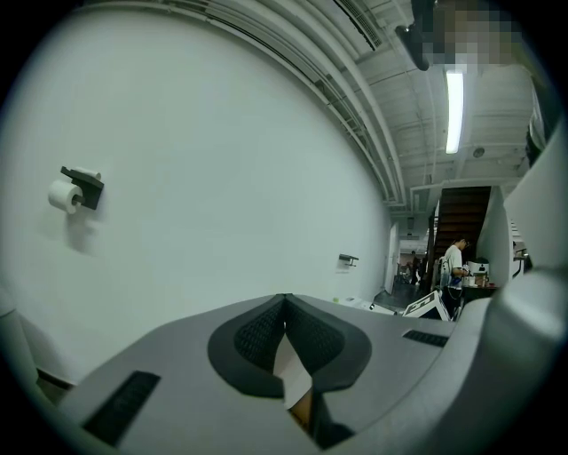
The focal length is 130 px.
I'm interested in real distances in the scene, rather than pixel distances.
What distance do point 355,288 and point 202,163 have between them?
76.27 inches

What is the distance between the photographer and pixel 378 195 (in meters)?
2.311

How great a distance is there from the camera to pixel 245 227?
1.985 feet

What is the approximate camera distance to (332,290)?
1114 mm

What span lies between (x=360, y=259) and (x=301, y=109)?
5.846ft

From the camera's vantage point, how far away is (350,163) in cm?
139.9

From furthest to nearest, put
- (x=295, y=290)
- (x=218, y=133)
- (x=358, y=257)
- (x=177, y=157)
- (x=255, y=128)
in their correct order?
(x=358, y=257) > (x=295, y=290) > (x=255, y=128) > (x=218, y=133) > (x=177, y=157)

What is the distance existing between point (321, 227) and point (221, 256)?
73.1 cm

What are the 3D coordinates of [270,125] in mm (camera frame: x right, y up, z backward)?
(-64, 616, -689)

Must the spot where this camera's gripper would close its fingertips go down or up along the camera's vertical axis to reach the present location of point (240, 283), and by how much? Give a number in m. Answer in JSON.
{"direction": "down", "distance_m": 0.199}

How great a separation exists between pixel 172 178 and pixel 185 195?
85mm

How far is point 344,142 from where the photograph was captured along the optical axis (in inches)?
53.36

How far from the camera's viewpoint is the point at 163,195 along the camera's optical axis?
39.1 centimetres

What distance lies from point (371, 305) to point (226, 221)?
186.0 centimetres

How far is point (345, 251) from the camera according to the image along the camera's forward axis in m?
1.268

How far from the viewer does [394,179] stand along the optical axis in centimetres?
188.3

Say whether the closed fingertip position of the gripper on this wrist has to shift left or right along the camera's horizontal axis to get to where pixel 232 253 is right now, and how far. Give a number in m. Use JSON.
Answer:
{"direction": "left", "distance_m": 0.222}

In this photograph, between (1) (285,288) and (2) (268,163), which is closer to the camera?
(2) (268,163)

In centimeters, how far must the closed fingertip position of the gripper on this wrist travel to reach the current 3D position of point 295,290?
78.7

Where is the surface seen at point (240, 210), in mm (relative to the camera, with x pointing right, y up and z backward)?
(-181, 83, -592)

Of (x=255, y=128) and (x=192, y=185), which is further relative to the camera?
(x=255, y=128)

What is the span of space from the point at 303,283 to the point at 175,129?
108.4cm

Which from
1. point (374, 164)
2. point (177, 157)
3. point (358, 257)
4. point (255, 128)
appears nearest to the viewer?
point (177, 157)

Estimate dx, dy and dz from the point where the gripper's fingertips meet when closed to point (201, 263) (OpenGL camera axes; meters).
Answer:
(-0.325, -0.086, -0.369)

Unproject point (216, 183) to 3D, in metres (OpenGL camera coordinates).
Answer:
(-0.272, 0.189, -0.518)

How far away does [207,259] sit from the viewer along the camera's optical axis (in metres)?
0.496

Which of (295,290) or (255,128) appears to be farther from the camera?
(295,290)
